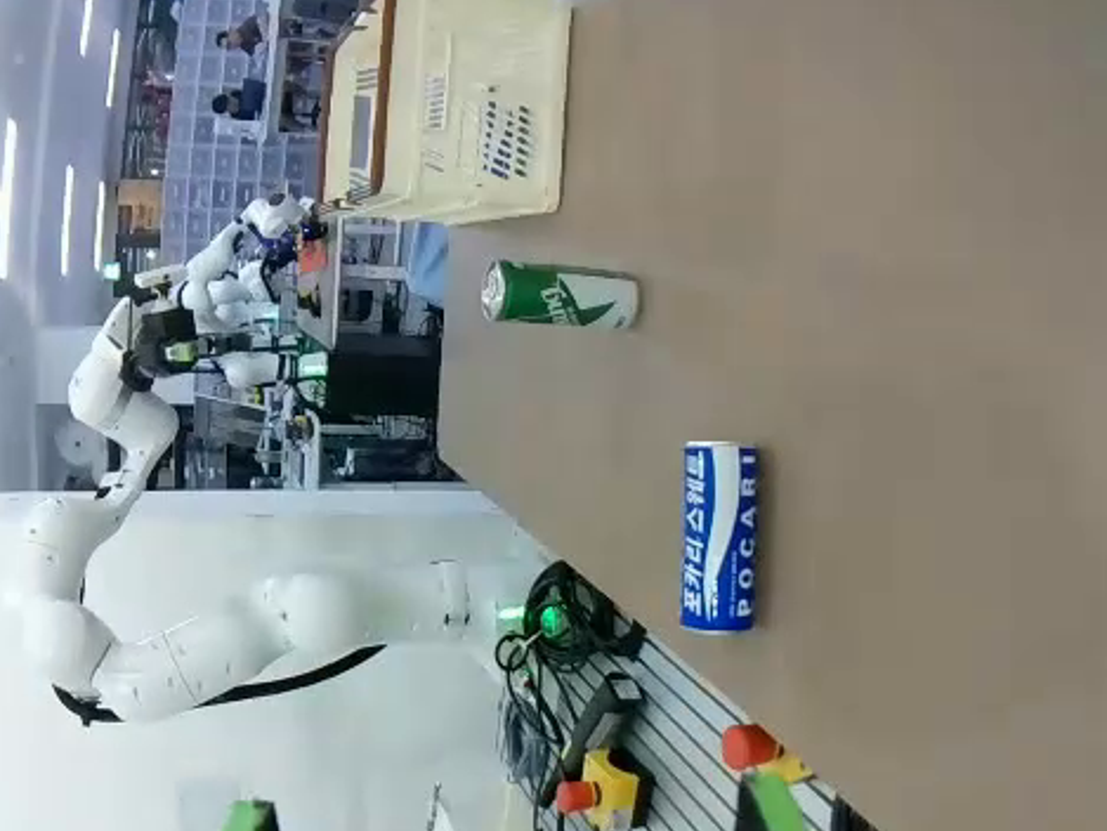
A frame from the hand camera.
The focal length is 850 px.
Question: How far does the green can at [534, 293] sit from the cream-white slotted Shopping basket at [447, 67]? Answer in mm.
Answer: 292 millimeters

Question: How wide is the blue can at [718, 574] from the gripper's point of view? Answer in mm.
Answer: 50 millimeters

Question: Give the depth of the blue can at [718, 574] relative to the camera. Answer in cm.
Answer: 56.7 centimeters

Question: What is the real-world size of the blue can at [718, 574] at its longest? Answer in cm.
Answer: 13.0 centimeters

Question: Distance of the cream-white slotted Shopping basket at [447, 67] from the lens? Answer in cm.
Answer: 78.3 centimeters

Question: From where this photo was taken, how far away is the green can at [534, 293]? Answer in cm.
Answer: 70.8 centimeters

